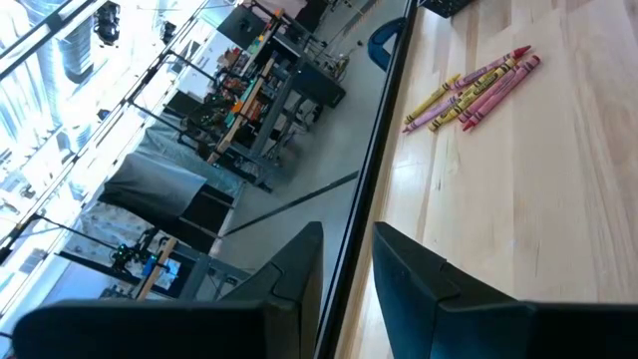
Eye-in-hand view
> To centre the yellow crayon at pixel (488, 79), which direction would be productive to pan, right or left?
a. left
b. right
b. right
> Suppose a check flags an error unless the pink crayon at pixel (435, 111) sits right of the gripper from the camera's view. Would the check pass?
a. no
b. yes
b. yes
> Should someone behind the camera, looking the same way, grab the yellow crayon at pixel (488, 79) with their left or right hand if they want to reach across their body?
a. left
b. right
a. left
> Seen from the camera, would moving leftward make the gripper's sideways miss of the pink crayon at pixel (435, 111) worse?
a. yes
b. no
a. yes
